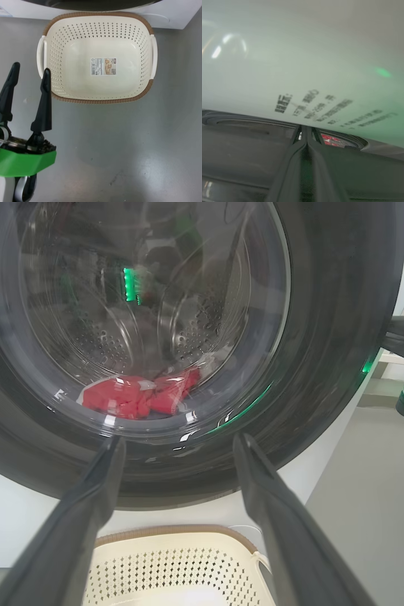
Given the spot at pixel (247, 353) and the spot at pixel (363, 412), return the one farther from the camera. the spot at pixel (363, 412)
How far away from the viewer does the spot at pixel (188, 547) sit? about 0.443 m
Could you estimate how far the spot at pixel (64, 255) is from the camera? about 0.281 m
